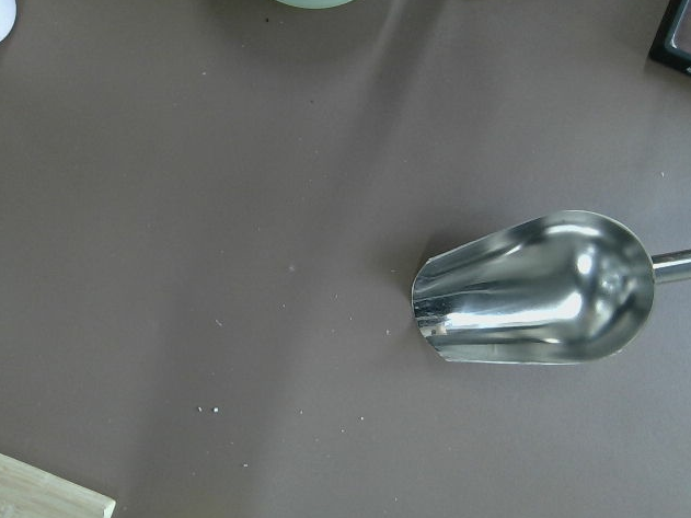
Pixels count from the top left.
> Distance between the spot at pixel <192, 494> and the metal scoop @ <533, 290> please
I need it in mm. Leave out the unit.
271
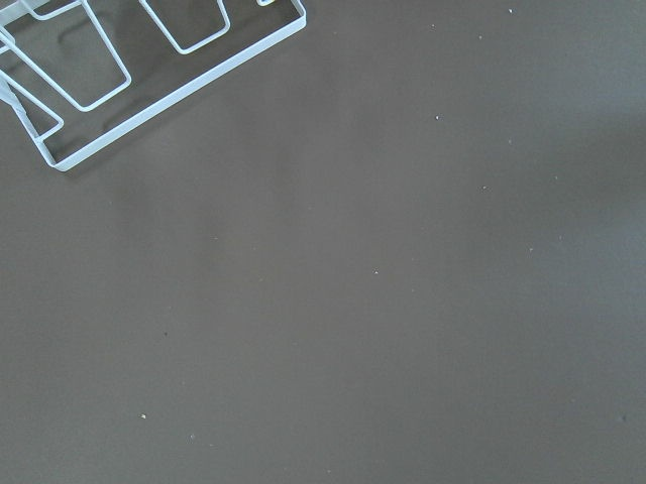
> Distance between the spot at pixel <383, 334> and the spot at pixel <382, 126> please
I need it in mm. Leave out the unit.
163
